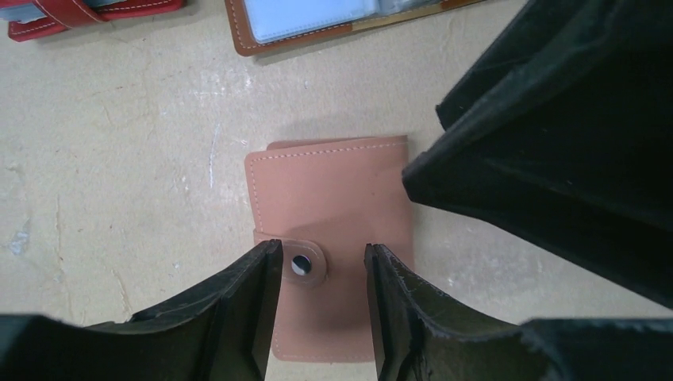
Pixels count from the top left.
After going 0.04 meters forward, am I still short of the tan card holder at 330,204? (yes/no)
No
